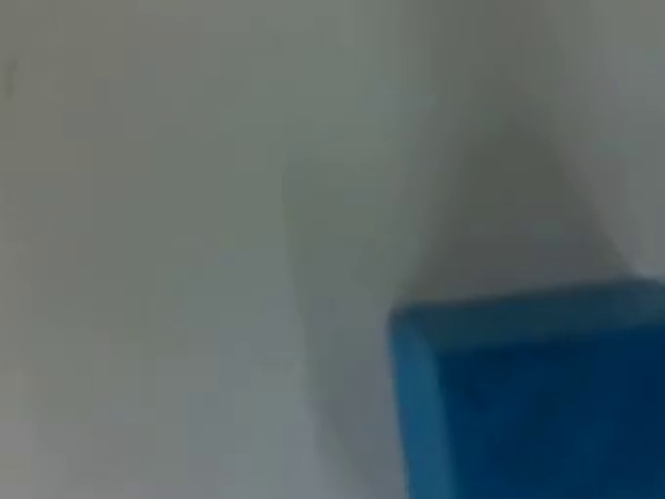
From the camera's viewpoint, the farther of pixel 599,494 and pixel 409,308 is pixel 409,308.
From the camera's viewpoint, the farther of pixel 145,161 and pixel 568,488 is pixel 145,161.
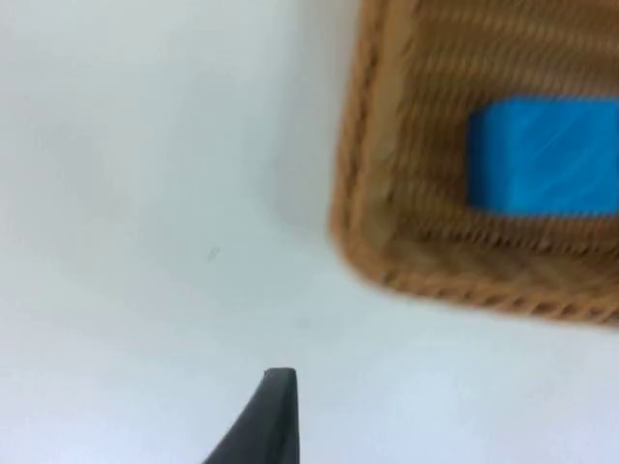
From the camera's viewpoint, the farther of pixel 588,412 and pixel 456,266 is pixel 588,412.
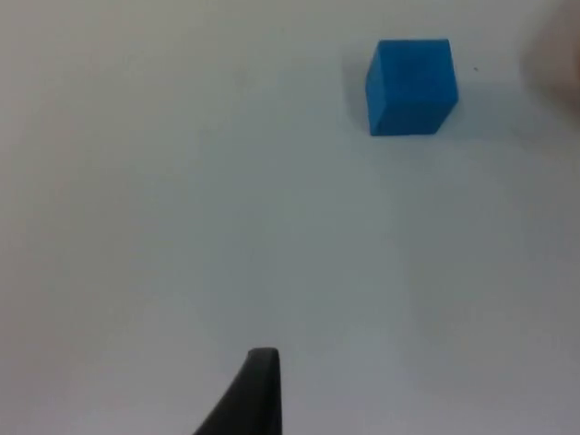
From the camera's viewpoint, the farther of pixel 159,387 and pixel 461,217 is pixel 461,217.
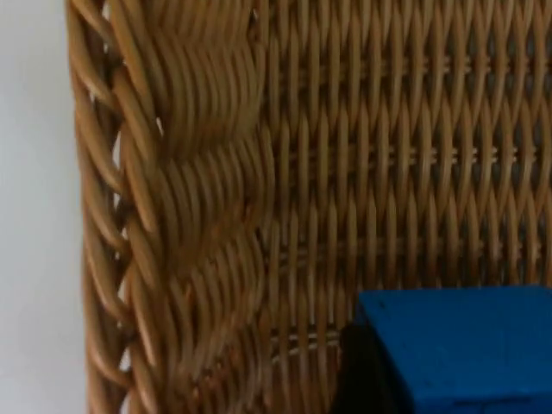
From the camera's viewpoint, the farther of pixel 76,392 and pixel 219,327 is pixel 76,392.
